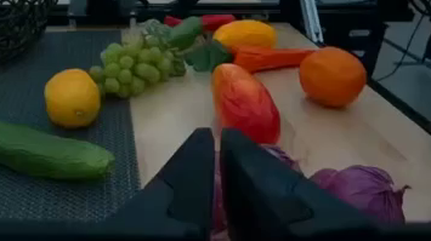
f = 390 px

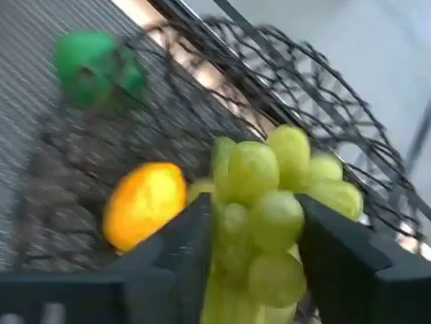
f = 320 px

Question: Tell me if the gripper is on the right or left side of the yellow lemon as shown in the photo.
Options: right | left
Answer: right

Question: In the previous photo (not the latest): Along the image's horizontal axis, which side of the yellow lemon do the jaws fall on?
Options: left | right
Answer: right

